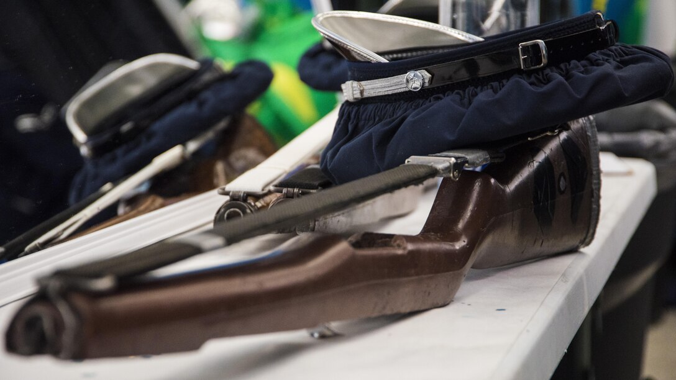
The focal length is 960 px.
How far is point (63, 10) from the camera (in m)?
1.27
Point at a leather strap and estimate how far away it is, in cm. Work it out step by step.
Pixel: (490, 62)
Endpoints: (344, 94), (617, 33)
Size in pixels = √((617 − 344)² + (94 − 33)²) = 280 px
True size ≈ 28.3 cm
Depth = focal length × true size / size in pixels = 960 × 28.3 / 280 = 97.0 cm
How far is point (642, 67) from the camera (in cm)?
95.1
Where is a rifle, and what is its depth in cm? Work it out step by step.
Pixel: (330, 264)
Endpoints: (10, 346), (598, 187)
Size in pixels = √((598 − 10)² + (346 − 187)²) = 609 px
True size ≈ 52.0 cm
Depth = focal length × true size / size in pixels = 960 × 52.0 / 609 = 82.0 cm
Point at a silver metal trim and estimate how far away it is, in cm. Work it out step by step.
Pixel: (385, 85)
Endpoints: (343, 92), (431, 77)
Size in pixels = √((431 − 343)² + (92 − 77)²) = 89 px
True size ≈ 9.6 cm
Depth = focal length × true size / size in pixels = 960 × 9.6 / 89 = 103.6 cm
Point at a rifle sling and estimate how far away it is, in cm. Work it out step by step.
Pixel: (235, 229)
Endpoints: (43, 286), (435, 169)
Size in pixels = √((435 − 43)² + (286 − 169)²) = 409 px
True size ≈ 32.6 cm
Depth = focal length × true size / size in pixels = 960 × 32.6 / 409 = 76.5 cm
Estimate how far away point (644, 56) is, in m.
0.97
